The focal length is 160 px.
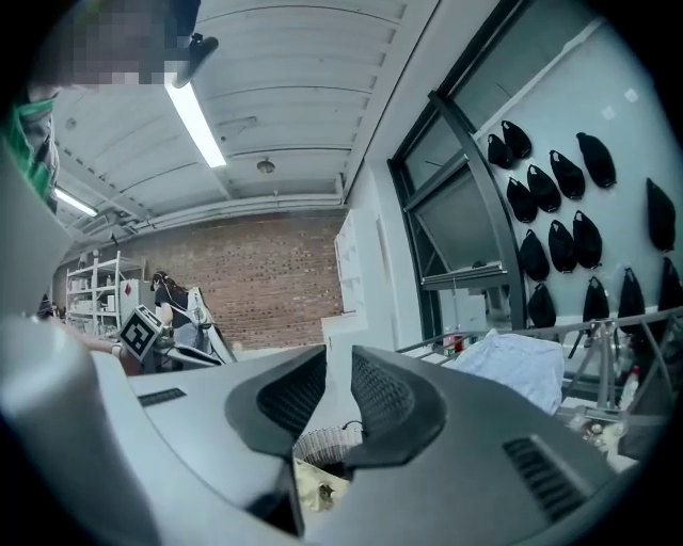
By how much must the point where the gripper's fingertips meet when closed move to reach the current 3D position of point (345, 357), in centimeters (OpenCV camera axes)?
(7.6, 75.1, 122.0)

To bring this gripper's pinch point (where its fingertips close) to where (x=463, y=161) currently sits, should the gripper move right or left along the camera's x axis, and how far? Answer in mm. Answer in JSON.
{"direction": "right", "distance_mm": 883}

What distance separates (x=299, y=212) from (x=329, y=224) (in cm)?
55.4

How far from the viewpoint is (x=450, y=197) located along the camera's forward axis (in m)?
1.173

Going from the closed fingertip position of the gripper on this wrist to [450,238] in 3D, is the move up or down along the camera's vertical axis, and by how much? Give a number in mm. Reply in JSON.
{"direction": "up", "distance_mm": 326}

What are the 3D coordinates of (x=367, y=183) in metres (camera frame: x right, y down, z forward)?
(0.375, -1.044, 1.858)

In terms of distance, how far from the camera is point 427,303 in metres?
1.505

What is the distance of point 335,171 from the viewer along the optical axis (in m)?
2.280

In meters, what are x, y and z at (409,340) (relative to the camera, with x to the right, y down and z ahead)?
(0.711, 0.725, 1.442)

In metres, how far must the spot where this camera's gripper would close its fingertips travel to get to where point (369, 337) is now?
1.448

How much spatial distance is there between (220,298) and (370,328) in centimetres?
229.8

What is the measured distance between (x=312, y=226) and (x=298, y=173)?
0.878m

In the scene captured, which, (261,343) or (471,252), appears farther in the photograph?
(261,343)

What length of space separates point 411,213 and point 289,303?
81.13 inches

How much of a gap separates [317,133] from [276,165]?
75.2 cm

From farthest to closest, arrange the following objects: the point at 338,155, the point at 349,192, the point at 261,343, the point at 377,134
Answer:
the point at 349,192 → the point at 261,343 → the point at 338,155 → the point at 377,134

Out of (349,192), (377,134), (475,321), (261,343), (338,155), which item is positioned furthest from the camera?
(349,192)

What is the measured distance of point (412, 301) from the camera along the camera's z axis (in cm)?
151.2

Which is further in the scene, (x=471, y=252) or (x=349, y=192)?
(x=349, y=192)

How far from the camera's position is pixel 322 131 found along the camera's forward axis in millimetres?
1554

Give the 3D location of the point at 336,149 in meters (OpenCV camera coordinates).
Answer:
(-0.010, -1.567, 1.863)

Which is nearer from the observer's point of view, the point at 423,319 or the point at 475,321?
the point at 475,321

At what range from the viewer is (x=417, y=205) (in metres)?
1.484

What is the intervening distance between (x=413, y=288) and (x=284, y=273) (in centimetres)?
184.9

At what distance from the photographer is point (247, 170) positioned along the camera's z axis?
1913 mm

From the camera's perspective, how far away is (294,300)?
2.415 m

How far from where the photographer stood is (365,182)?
6.275ft
